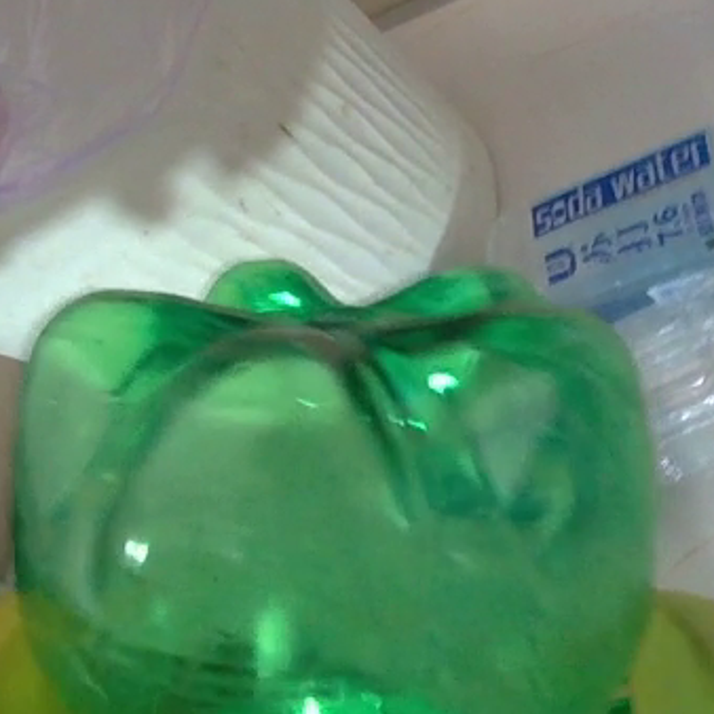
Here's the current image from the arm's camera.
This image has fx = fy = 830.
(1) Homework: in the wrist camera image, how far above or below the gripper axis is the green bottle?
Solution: up 0.023m
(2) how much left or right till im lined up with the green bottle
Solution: left 0.002m
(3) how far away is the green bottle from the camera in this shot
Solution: 0.073m
